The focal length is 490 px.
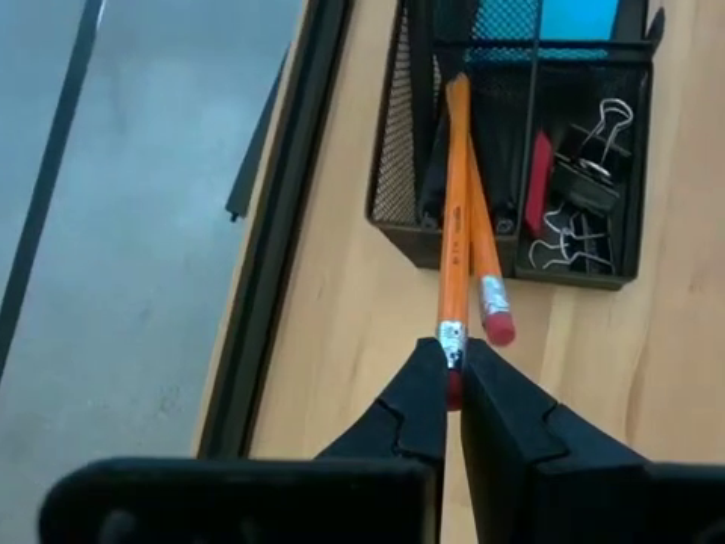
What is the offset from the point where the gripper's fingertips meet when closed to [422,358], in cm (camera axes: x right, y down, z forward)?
(-0.9, -0.4, -1.7)

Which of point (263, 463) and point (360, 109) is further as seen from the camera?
point (360, 109)

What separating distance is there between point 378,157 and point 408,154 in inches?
0.72

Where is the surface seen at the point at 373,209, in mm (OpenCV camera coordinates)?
(4, -22, 175)

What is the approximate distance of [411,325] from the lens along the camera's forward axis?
260mm

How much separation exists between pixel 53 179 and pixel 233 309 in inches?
59.98

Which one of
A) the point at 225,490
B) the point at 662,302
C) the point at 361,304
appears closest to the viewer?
the point at 225,490

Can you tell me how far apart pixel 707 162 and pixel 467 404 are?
0.725 feet

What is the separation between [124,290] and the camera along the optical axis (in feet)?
4.54

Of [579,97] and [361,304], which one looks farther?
[361,304]

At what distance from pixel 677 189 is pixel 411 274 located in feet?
0.46

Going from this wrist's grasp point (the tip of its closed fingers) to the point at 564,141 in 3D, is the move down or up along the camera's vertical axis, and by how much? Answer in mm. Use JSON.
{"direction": "up", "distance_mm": 84}

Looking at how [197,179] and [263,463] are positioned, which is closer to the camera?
[263,463]

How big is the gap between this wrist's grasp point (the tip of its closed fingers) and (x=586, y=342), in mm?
154

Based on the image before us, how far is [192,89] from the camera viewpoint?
1.41 metres

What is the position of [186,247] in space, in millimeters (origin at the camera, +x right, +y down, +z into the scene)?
(-463, -66, 1343)

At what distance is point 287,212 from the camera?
276 mm

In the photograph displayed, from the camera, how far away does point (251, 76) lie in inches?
53.57

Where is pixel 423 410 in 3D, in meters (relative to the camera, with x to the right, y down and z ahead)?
(0.009, 0.020, 0.070)

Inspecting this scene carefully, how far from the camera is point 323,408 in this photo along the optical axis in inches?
10.53

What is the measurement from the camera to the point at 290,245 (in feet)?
0.93

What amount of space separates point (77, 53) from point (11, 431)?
43.85 inches

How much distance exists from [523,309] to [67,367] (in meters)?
1.48

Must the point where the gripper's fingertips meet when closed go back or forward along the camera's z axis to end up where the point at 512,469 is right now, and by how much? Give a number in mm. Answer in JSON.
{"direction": "back", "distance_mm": 44}

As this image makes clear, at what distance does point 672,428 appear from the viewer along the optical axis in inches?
8.42

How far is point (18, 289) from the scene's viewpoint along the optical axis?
1.50 metres

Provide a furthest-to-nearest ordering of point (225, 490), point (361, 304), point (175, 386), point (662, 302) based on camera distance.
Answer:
1. point (175, 386)
2. point (361, 304)
3. point (662, 302)
4. point (225, 490)
